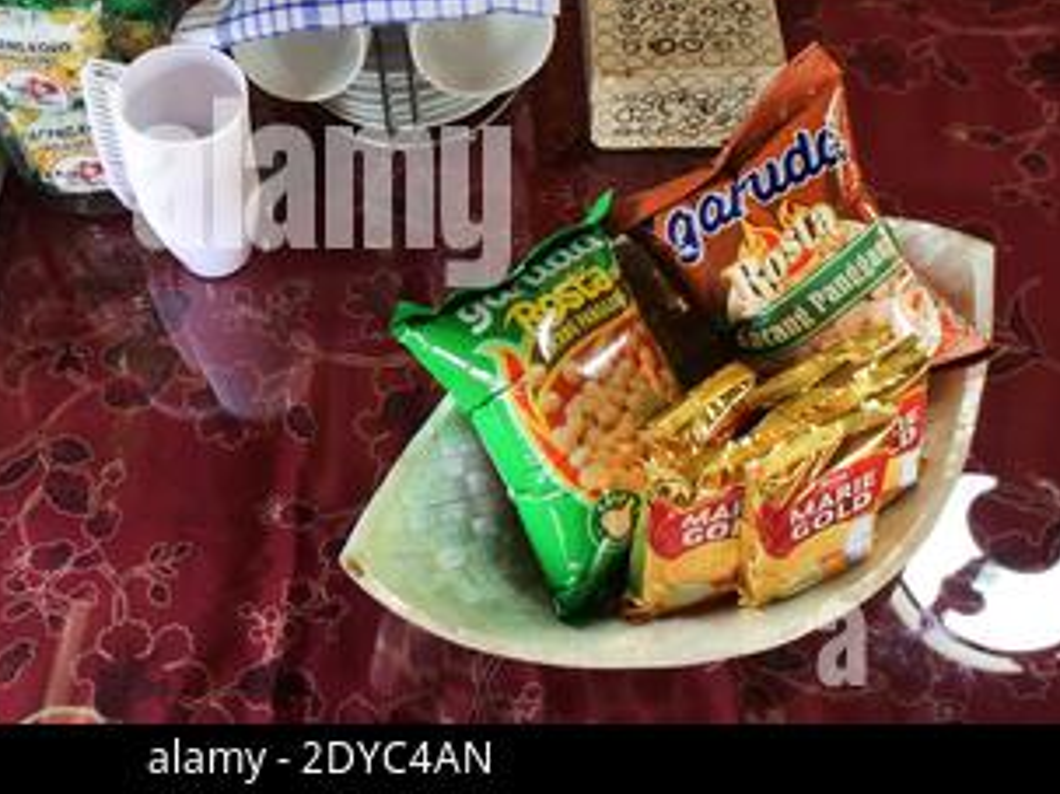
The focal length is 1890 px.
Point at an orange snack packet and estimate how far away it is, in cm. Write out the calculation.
Position in the image: (795, 232)
Edge pixels: (725, 148), (935, 362)
Apparent size = √((935 − 725)² + (362 − 148)²) = 300 px
True size ≈ 15.2 cm
Distance = focal length × true size / apparent size = 1890 × 15.2 / 300 = 95.8 cm
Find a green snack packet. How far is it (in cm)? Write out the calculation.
Position in the image: (557, 400)
Edge pixels: (530, 253), (599, 613)
Apparent size = √((599 − 530)² + (613 − 253)²) = 367 px
True size ≈ 17.5 cm
Distance = focal length × true size / apparent size = 1890 × 17.5 / 367 = 90.1 cm
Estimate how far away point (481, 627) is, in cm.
87.6
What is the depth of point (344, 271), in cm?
109.7
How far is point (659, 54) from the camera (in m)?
1.07
